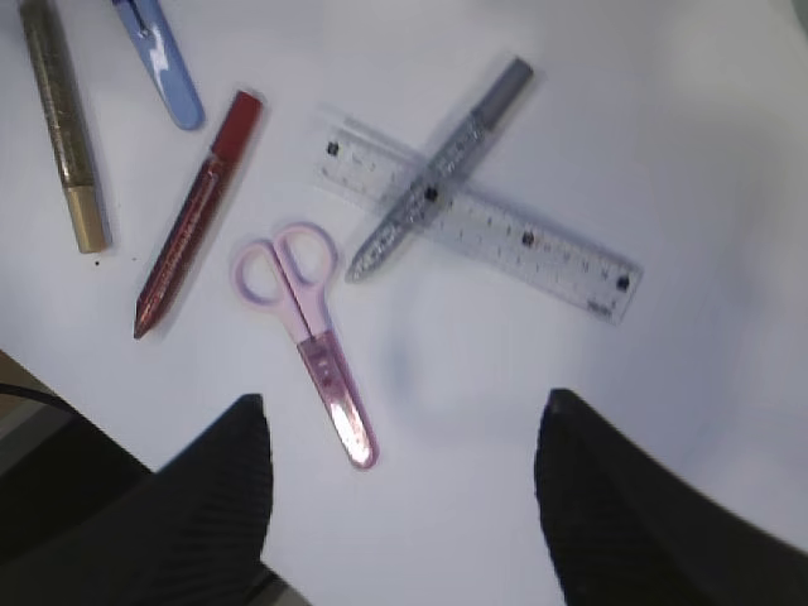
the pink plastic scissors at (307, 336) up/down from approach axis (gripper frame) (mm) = down: 80
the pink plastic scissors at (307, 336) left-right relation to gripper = left
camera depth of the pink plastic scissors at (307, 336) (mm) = 309
